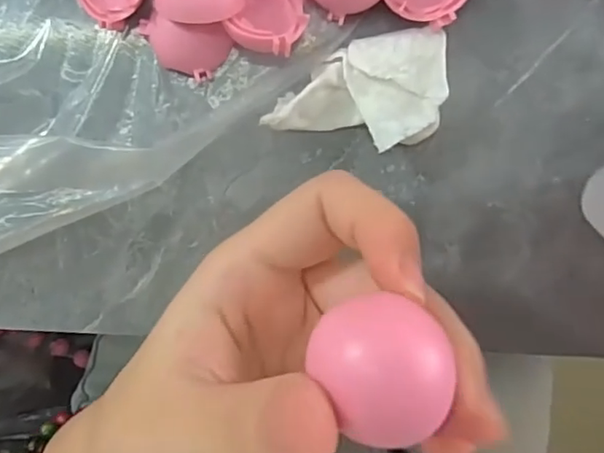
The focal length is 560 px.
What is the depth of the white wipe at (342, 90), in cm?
19.0
